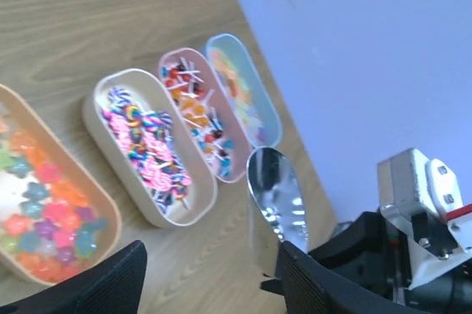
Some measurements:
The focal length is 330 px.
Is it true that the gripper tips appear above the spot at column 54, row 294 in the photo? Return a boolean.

True.

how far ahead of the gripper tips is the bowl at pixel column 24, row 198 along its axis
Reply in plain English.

The approach-axis offset between the TCP and the bowl at pixel column 24, row 198 is 124 mm.

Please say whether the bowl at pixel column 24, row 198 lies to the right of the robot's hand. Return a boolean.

false

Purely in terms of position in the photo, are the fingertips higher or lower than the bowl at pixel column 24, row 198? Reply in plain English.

In the photo, the fingertips appear lower than the bowl at pixel column 24, row 198.

